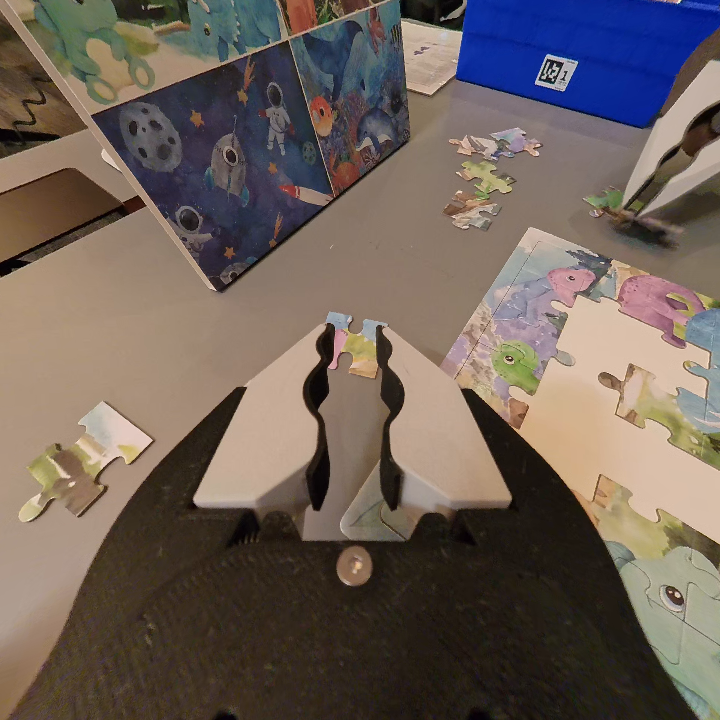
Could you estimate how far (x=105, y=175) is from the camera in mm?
306

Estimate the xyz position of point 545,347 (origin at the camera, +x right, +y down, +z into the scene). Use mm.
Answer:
(133, -9, 216)

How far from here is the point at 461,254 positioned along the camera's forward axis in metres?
0.264

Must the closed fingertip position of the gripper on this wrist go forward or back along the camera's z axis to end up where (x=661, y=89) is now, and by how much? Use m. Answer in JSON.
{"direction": "forward", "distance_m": 0.205}

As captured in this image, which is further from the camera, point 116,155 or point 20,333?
point 20,333

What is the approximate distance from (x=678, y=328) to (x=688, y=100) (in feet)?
0.558

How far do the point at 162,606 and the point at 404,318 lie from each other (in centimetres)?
20.4

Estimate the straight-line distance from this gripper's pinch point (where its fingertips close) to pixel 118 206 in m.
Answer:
0.290

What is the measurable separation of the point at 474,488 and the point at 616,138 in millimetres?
527

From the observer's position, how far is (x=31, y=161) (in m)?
0.314

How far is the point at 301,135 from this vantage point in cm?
24.5

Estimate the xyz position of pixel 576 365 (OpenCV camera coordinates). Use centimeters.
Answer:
(15.0, 0.4, 21.0)

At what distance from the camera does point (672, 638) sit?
0.137m

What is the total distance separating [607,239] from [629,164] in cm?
15.6

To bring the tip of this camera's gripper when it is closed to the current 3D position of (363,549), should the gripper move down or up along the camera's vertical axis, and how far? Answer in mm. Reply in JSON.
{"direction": "down", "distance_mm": 48}

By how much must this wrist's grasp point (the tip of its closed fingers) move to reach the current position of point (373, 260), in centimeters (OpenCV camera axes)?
(1.1, -7.0, 10.4)

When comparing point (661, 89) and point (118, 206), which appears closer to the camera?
point (118, 206)

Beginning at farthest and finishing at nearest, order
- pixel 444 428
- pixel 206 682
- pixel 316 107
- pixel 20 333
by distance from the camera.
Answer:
pixel 316 107
pixel 20 333
pixel 444 428
pixel 206 682

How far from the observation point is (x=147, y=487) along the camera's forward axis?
6.6cm

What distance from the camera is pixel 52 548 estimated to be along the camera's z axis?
0.485ft

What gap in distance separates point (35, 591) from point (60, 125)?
2.640 m

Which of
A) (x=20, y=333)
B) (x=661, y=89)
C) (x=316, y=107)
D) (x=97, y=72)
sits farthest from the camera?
(x=661, y=89)

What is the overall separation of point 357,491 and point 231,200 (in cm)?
21.3

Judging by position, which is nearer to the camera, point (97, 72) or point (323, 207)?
point (97, 72)

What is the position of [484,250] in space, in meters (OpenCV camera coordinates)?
(0.110, -0.097, 0.267)

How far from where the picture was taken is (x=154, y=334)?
0.696 ft

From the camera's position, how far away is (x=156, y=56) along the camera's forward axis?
16.2 cm
